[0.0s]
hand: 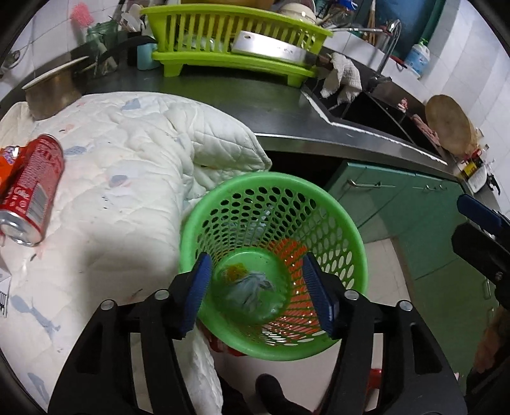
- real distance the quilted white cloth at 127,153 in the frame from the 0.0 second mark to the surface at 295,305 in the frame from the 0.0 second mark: 416 millimetres.
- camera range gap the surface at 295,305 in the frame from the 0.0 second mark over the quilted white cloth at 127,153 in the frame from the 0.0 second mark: 205 millimetres.
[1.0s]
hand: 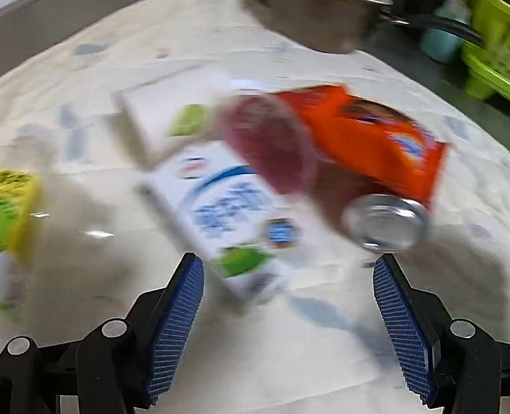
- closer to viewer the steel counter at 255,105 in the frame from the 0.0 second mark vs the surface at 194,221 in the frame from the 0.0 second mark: The surface at 194,221 in the frame from the 0.0 second mark.
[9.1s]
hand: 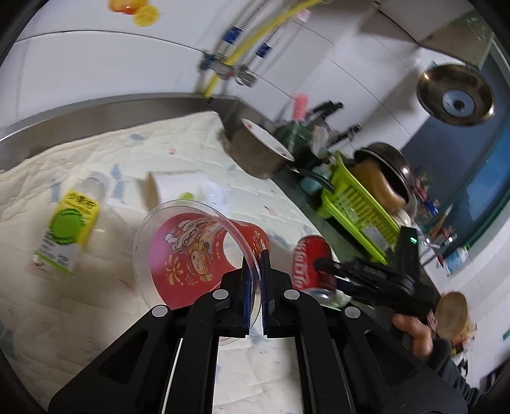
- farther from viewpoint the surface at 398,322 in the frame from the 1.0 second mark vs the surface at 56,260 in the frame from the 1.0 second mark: The surface at 56,260 in the frame from the 1.0 second mark.
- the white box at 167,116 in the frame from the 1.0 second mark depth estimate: 236 millimetres.
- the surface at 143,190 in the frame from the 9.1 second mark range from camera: 282 millimetres.
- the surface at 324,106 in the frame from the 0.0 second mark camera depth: 387 millimetres.
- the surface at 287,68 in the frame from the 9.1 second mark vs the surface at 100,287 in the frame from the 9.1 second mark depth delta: 355 millimetres.
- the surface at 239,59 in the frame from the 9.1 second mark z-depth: 404 millimetres.
